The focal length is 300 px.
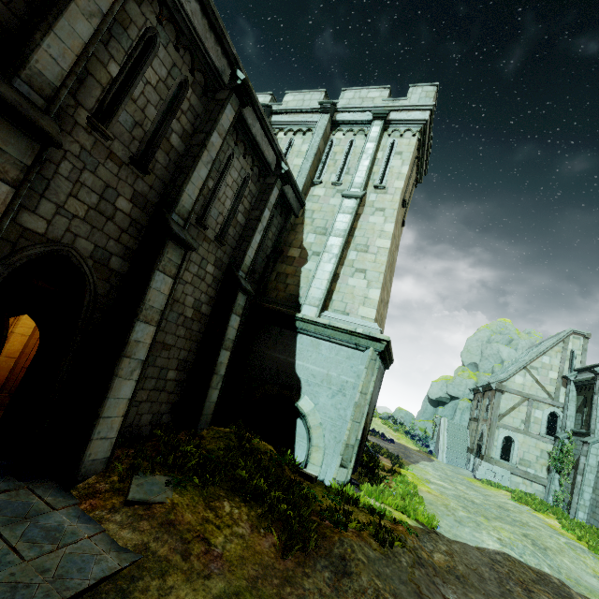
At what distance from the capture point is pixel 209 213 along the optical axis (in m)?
8.69

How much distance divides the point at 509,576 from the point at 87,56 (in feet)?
48.5

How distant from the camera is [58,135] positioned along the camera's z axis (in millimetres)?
4418

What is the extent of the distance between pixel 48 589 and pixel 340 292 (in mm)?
9732

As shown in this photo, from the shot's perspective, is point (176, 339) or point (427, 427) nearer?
point (176, 339)

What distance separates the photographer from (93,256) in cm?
590

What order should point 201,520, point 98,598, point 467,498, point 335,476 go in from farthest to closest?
point 467,498 → point 335,476 → point 201,520 → point 98,598

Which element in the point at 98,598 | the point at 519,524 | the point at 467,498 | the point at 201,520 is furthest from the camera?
the point at 467,498

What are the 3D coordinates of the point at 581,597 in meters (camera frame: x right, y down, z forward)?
(7.93, 8.37, 8.41)

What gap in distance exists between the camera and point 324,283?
11.1 meters

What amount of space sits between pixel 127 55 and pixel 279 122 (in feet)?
36.4

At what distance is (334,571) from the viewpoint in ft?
18.0

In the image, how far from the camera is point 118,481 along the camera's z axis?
560 centimetres

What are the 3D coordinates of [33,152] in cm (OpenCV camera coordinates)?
(-377, -209, 424)

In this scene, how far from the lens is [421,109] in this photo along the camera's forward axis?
42.8 feet

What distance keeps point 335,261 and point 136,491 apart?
8816mm

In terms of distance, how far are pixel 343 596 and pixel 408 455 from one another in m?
21.6

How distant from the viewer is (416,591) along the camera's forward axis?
578 centimetres

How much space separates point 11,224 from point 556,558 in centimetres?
1767

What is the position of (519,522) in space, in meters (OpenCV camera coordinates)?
(9.33, 9.45, 12.68)

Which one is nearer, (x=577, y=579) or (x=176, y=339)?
(x=176, y=339)

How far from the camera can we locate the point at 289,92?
16109mm

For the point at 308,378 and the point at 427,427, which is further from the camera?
the point at 427,427
